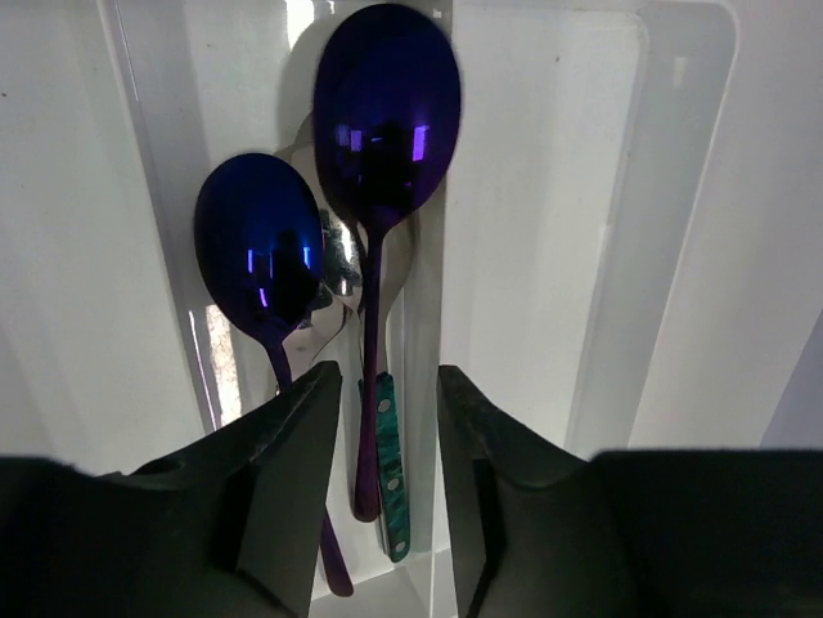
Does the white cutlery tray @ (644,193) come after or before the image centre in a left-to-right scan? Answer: After.
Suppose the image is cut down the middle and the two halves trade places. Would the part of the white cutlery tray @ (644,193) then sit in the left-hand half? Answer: Yes.
